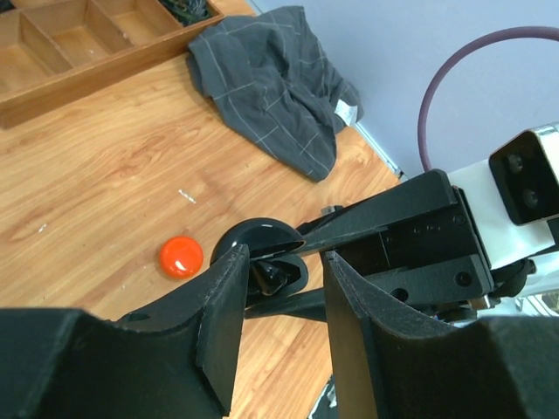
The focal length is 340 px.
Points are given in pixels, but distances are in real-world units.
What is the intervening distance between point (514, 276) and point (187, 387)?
30.5 centimetres

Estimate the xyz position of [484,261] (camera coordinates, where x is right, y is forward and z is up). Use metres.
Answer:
(0.105, 0.178, -0.026)

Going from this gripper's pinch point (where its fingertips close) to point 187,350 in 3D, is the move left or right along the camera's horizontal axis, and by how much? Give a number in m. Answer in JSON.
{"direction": "left", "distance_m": 0.017}

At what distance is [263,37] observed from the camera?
525mm

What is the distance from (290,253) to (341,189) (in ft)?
1.408

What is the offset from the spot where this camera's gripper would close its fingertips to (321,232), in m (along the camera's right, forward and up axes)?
(0.021, 0.039, 0.007)

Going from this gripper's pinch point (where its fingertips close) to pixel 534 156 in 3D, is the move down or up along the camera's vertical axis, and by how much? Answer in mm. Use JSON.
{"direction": "up", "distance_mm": 44}

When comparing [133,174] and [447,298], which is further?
[133,174]

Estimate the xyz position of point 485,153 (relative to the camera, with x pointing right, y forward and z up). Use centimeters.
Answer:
(38.7, 65.4, 11.5)

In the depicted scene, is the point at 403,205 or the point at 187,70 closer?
the point at 403,205

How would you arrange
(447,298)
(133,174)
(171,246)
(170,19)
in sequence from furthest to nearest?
(170,19) → (133,174) → (171,246) → (447,298)

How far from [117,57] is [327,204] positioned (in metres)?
0.355

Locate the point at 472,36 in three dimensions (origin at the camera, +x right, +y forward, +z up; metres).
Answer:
(0.313, 0.564, 0.295)

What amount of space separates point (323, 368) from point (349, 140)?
1.332 feet

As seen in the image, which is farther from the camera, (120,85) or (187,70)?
(187,70)

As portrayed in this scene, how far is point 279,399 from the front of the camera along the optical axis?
39.3 cm

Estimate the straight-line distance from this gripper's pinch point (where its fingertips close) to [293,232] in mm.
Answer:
18

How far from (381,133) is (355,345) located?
2.414 feet

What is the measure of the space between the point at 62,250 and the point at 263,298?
0.881 ft

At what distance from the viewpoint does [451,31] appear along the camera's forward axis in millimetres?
578

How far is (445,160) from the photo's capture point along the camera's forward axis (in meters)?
0.705

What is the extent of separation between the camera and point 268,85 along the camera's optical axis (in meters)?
0.510

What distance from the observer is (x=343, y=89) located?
0.640m

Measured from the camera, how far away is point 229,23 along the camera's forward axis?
51.7cm

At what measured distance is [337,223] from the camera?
19.0 centimetres

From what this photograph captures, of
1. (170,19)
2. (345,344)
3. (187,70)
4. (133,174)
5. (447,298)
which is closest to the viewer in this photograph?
(345,344)

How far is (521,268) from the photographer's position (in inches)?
10.95
